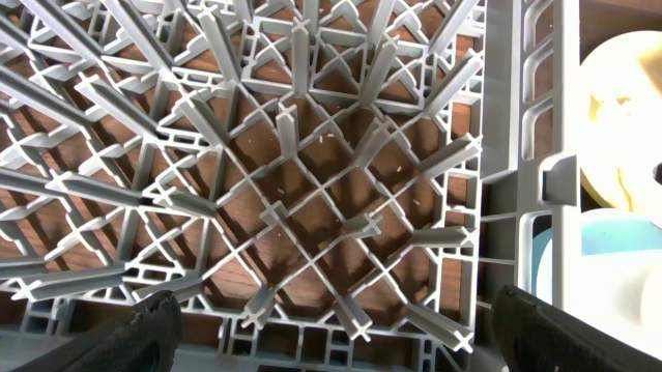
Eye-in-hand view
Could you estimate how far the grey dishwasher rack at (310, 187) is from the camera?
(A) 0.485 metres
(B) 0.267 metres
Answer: B
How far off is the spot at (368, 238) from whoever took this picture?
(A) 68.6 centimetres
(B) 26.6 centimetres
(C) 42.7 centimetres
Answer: B
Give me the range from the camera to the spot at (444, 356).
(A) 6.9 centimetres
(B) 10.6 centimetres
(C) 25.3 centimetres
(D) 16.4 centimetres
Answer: C
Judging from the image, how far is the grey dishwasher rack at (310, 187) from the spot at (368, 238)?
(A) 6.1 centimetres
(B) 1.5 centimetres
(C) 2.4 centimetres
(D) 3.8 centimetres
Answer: A
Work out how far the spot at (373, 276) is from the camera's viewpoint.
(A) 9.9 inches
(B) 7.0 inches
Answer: A
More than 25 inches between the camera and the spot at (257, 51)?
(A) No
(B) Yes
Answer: A
